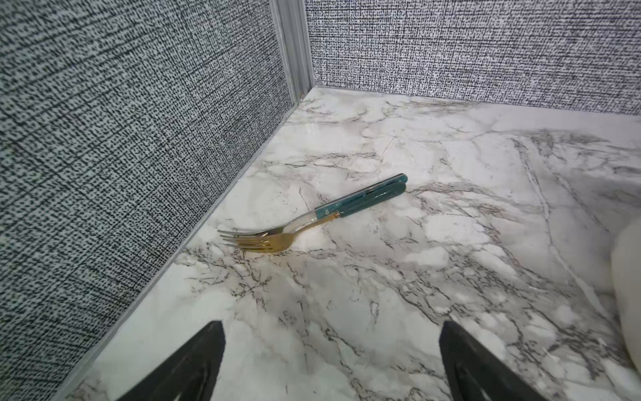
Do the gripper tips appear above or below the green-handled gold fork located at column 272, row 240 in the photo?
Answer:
The gripper tips appear below the green-handled gold fork located at column 272, row 240 in the photo.
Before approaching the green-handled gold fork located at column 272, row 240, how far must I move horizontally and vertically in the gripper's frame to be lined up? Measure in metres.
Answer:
Move the gripper 0.051 metres left and 0.037 metres down.
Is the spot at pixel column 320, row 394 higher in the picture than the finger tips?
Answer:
No.
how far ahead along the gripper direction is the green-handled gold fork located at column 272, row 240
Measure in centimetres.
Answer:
11.4 centimetres ahead.
